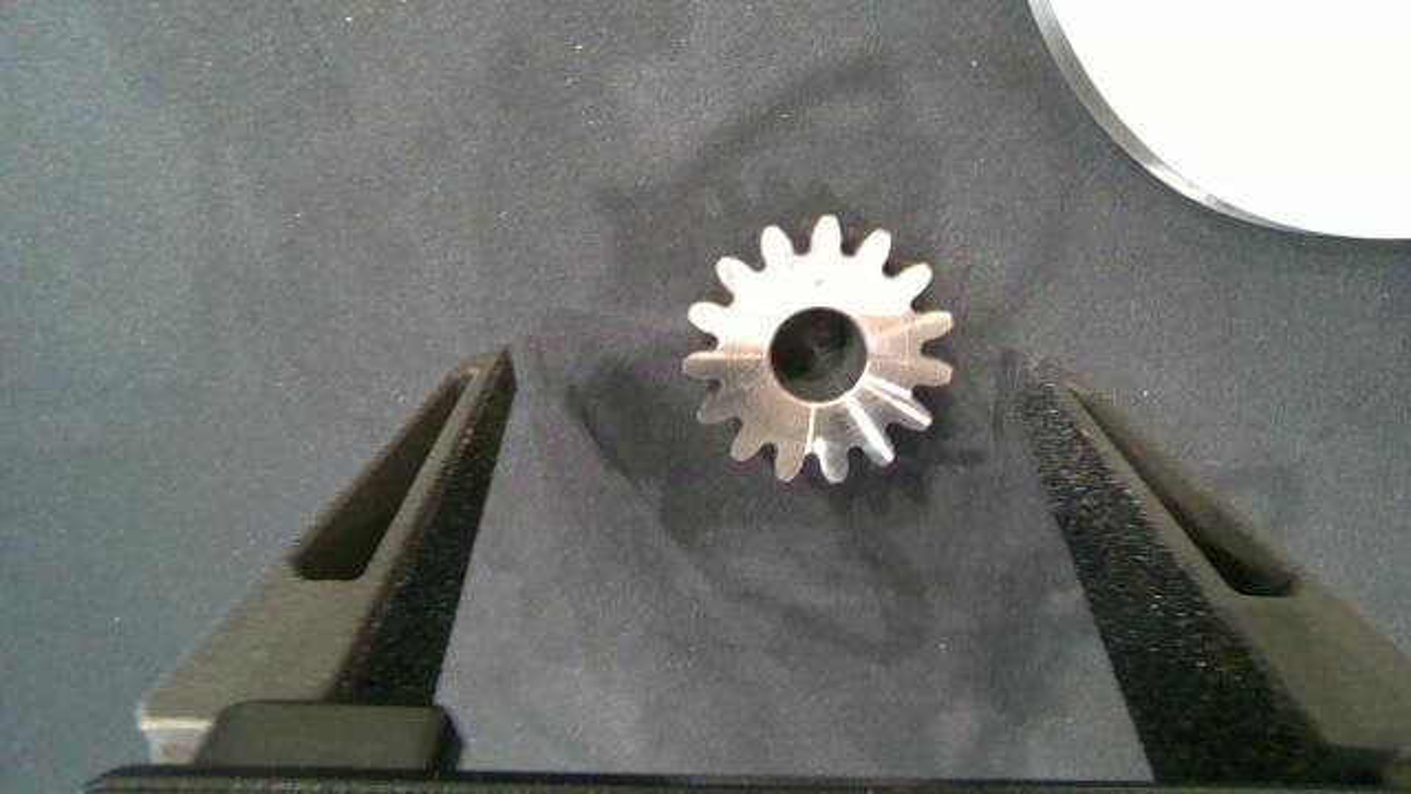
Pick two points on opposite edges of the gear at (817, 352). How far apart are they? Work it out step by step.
Physical size ≈ 3.6 cm
Endpoints: (817, 223), (817, 457)
Size in the image = 457 − 223 = 234 px
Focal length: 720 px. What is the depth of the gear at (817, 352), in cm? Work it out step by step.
Depth = focal length × physical size / size in the image = 720 × 3.6 / 234 = 11.1 cm
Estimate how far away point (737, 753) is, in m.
0.160
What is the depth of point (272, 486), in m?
0.146
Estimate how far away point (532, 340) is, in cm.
13.7
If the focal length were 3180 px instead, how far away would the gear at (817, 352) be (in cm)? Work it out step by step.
Depth = focal length × physical size / size in the image = 3180 × 3.6 / 234 = 48.9 cm
